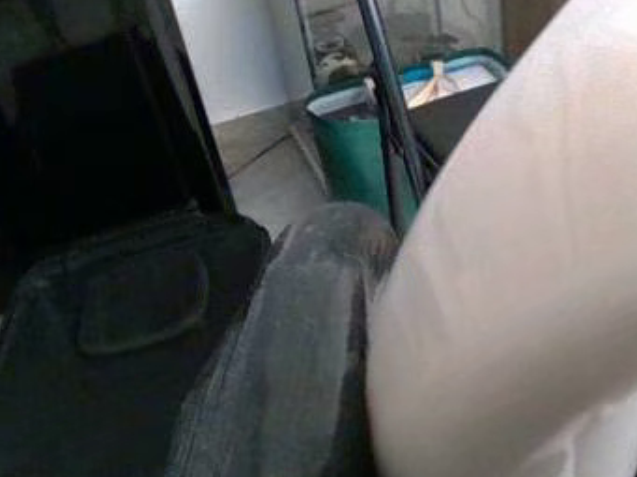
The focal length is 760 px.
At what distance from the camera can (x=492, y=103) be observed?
76mm

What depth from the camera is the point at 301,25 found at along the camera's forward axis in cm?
130.0

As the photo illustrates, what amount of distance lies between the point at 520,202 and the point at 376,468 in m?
0.027

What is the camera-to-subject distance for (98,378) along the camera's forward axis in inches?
35.09

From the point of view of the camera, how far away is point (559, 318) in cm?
6.4

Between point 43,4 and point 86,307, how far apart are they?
393mm

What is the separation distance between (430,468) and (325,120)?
115.8 centimetres

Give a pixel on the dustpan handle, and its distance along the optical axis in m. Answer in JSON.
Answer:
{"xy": [615, 236], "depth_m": 0.061}

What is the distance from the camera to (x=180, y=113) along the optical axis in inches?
43.01

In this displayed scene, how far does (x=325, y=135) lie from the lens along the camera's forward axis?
1217 mm

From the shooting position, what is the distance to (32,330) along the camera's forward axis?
3.262 ft

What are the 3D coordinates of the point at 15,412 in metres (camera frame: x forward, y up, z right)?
(0.882, -0.198, -0.343)

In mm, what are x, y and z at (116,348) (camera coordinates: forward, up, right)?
(920, -132, -239)

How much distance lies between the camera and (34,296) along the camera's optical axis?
1049 mm
